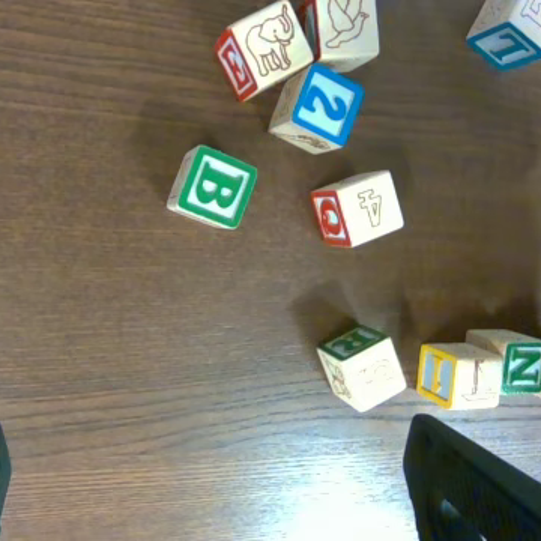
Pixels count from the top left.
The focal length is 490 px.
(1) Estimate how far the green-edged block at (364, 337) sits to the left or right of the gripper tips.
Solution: right by 8.3 cm
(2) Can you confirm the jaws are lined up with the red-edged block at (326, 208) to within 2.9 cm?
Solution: no
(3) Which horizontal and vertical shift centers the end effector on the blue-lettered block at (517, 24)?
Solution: right by 15.6 cm, then up by 7.7 cm
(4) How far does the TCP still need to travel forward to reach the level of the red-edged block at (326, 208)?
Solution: about 16.5 cm
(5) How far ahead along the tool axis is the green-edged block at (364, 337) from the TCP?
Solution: about 14.7 cm
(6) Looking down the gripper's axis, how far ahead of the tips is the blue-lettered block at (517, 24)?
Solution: about 20.3 cm
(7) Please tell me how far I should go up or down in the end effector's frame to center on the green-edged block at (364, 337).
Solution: down by 7.3 cm
